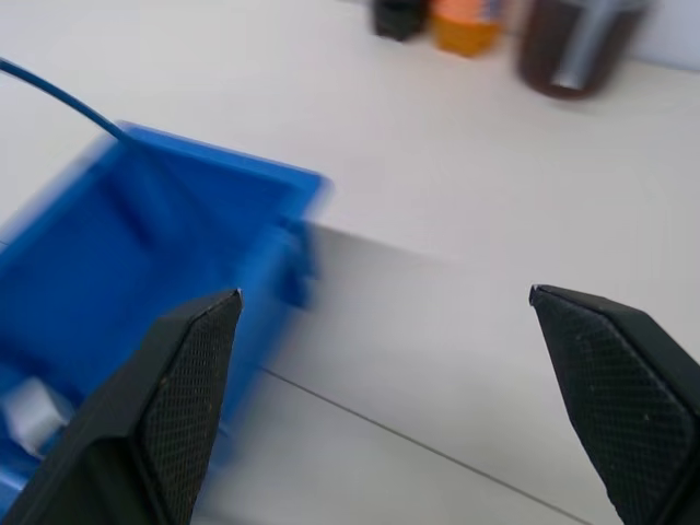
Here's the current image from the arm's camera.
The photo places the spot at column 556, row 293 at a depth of 9 cm.
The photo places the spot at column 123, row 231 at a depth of 26 cm.
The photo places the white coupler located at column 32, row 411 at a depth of 20 cm.
